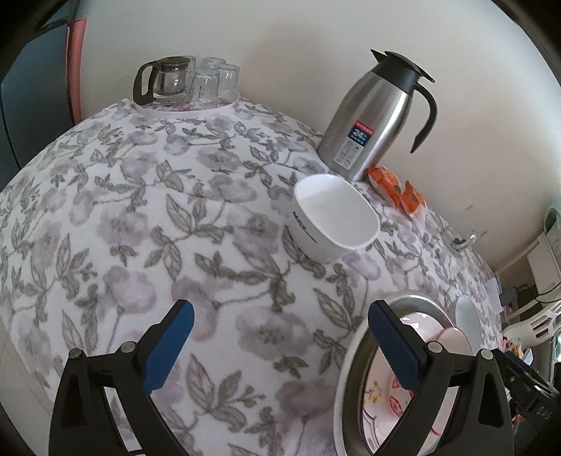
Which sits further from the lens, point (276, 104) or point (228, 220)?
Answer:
point (276, 104)
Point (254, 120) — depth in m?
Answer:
0.421
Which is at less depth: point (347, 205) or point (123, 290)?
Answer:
point (123, 290)
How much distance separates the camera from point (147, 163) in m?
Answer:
0.263
